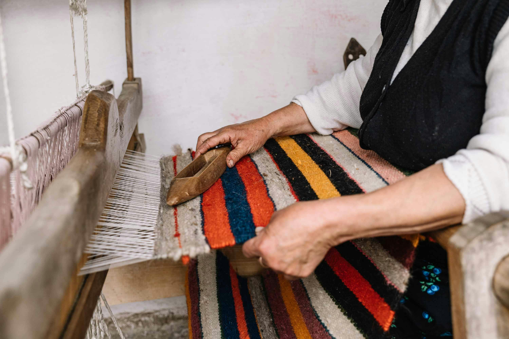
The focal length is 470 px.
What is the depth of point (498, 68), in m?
0.835
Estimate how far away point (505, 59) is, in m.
0.827
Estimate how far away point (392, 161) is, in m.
1.058
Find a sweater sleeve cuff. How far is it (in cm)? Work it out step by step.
Position in the image: (467, 185)
Edge pixels: (452, 155), (482, 215)
Apparent size = sqrt((482 - 452)**2 + (215 - 155)**2) = 67 px
Physical size ~ 11.5 cm
Distance = focal length * physical size / apparent size = 470 * 11.5 / 67 = 80.7 cm
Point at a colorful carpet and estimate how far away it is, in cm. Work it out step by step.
Position in the image: (266, 189)
Edge pixels: (156, 228), (374, 153)
Apparent size = sqrt((374 - 156)**2 + (228 - 153)**2) = 231 px
Physical size ~ 51.5 cm
Distance = focal length * physical size / apparent size = 470 * 51.5 / 231 = 104.8 cm
